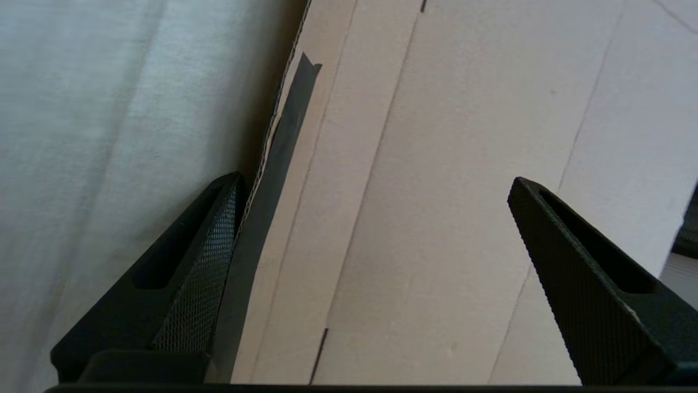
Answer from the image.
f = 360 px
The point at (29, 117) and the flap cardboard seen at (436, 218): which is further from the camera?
The flap cardboard seen at (436, 218) is further.
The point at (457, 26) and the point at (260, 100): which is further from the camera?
The point at (457, 26) is further.
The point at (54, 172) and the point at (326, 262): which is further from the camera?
The point at (326, 262) is further.
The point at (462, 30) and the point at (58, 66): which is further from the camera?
The point at (462, 30) is further.
